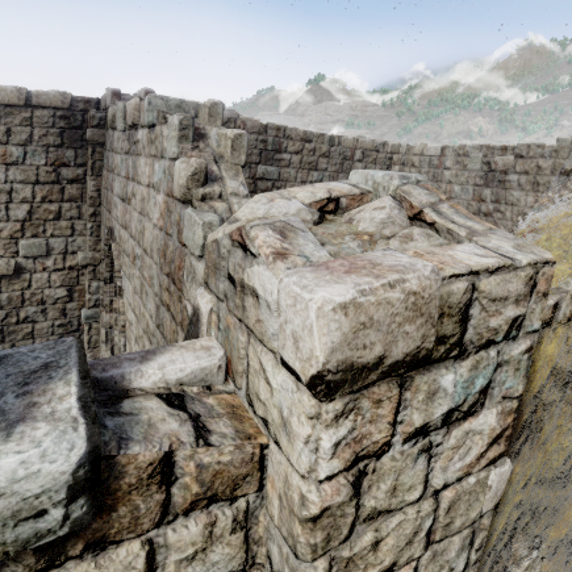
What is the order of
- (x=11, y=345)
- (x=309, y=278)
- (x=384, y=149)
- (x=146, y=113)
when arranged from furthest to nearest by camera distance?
1. (x=384, y=149)
2. (x=11, y=345)
3. (x=146, y=113)
4. (x=309, y=278)

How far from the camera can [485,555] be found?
3.16 m

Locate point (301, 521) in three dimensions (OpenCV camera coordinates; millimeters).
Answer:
(61, 880, 1706)

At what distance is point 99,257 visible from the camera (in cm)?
1020

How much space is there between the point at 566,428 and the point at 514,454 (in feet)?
2.02

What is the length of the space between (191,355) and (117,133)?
22.3ft

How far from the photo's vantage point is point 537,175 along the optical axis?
10274 millimetres

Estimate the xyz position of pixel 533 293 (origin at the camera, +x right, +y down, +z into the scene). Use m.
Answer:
(1.14, 0.03, 1.94)

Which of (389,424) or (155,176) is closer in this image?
(389,424)

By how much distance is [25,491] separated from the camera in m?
1.38

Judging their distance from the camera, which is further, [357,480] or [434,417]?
[434,417]

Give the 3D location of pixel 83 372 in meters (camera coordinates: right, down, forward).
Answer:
(-0.83, 0.35, 1.80)

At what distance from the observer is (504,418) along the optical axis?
7.16 feet

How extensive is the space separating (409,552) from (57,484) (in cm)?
162

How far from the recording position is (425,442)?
1.90 meters

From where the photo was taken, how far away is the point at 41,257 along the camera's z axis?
994cm

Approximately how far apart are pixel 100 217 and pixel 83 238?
76cm

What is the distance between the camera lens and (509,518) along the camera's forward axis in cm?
318

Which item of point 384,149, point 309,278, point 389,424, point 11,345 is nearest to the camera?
point 309,278

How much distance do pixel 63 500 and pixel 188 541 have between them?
0.60m

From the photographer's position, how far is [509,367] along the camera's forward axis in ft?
6.72

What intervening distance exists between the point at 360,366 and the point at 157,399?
0.98m

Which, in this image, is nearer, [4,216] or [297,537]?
[297,537]
